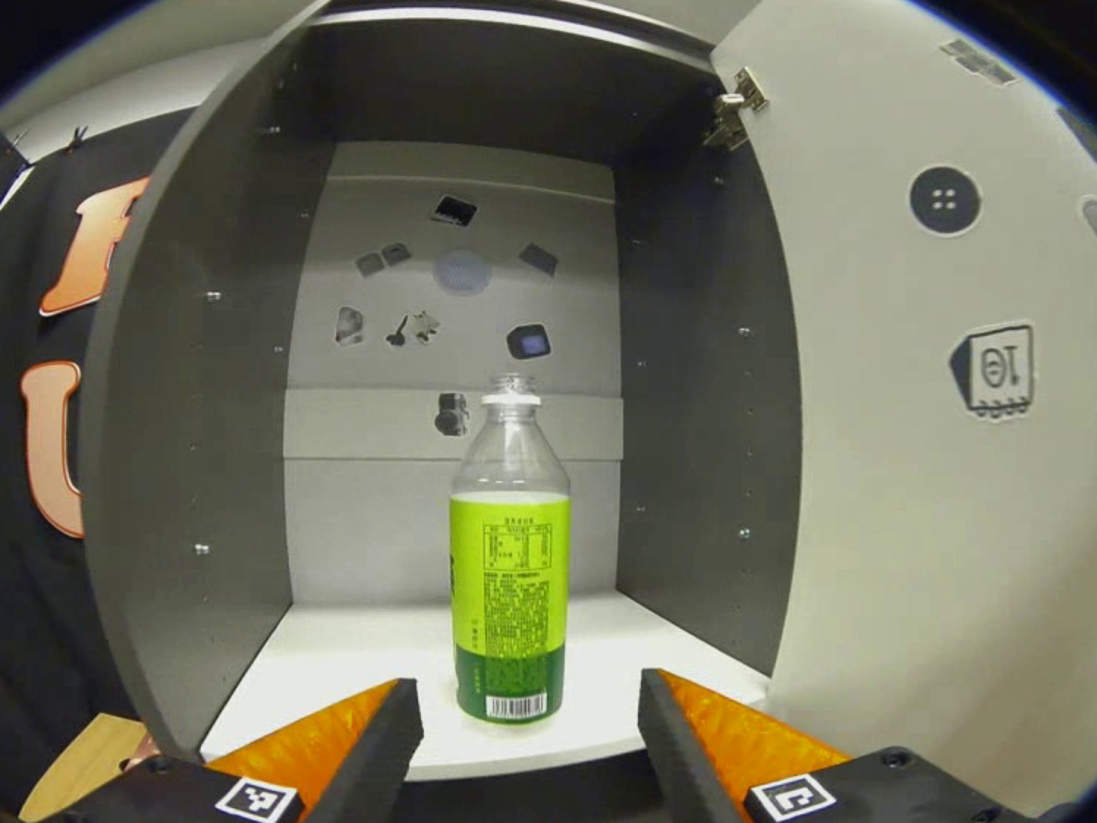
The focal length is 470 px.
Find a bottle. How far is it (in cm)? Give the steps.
Pixel: (508, 512)
Endpoints: (450, 548), (569, 548)
Span in the image = 569 - 450 = 119 px
Physical span ≈ 6.0 cm
Distance from the camera = focal length × physical span / span in the image = 470 × 6.0 / 119 = 23.7 cm
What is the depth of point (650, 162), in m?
0.422
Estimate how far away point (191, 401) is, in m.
0.219
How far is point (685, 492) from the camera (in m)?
0.396
